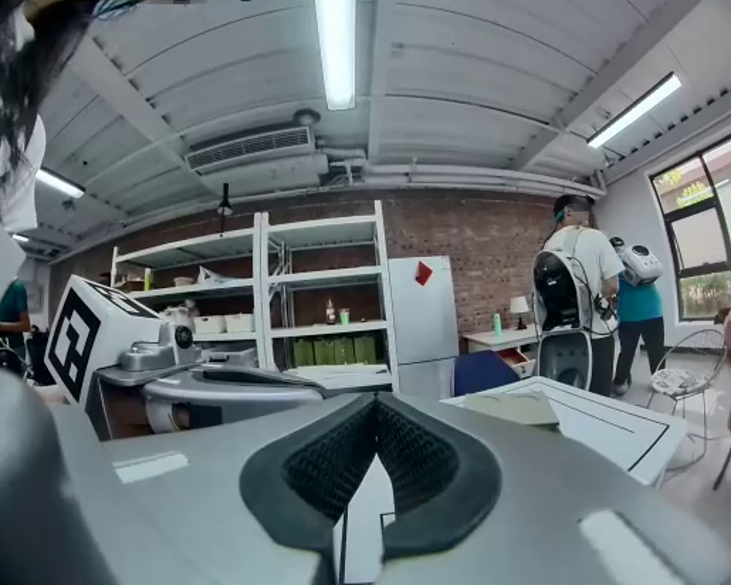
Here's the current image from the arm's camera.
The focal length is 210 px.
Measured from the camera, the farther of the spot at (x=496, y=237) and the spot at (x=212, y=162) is the spot at (x=496, y=237).
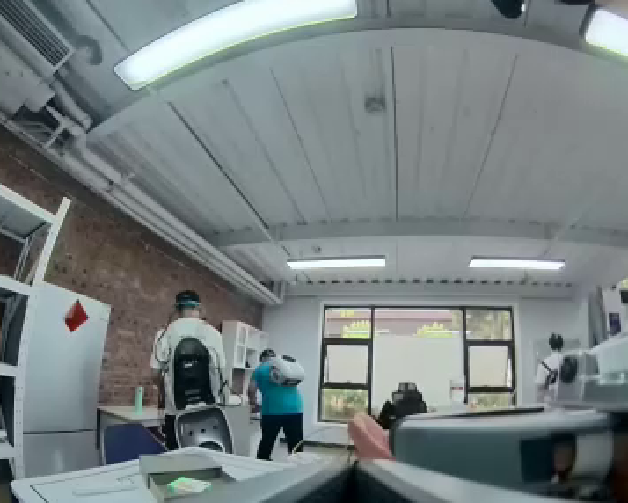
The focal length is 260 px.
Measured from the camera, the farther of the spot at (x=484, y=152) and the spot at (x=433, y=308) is the spot at (x=433, y=308).
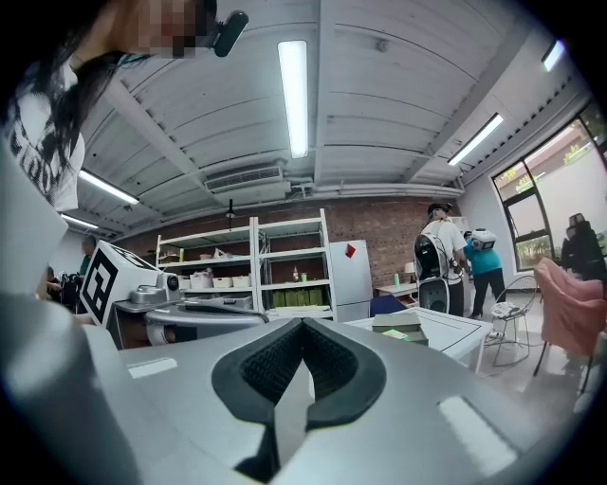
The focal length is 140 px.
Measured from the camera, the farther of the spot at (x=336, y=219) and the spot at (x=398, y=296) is the spot at (x=336, y=219).
